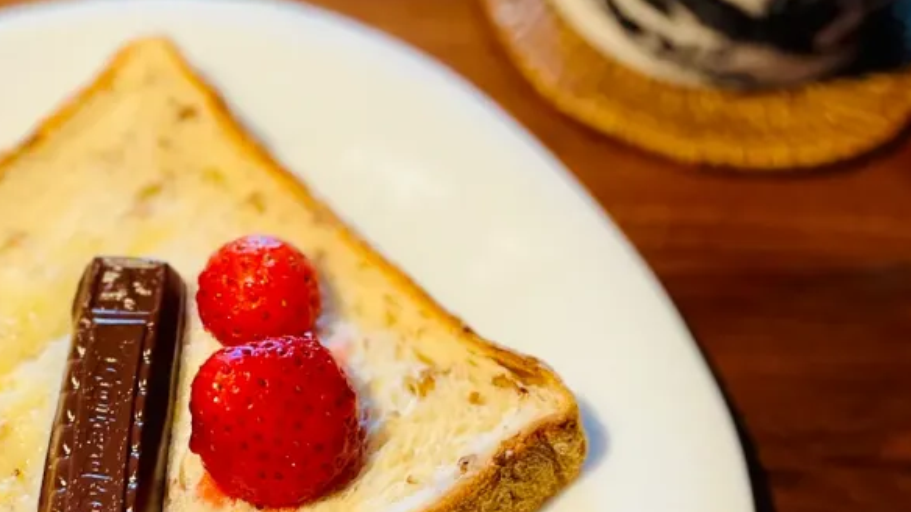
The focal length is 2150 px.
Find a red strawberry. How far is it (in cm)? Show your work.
Location: (275, 422)
Edge pixels: (208, 359), (340, 481)
Size in pixels = √((340 − 208)² + (481 − 359)²) = 180 px
Actual size ≈ 2.8 cm
Distance from the camera = focal length × actual size ÷ size in pixels = 2150 × 2.8 ÷ 180 = 33.4 cm
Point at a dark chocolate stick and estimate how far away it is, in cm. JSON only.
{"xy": [111, 442], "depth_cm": 34.1}
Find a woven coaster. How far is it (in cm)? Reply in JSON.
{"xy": [702, 110], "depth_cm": 41.6}
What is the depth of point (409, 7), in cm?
43.4
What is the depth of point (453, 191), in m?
0.39
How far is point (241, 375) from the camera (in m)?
0.34
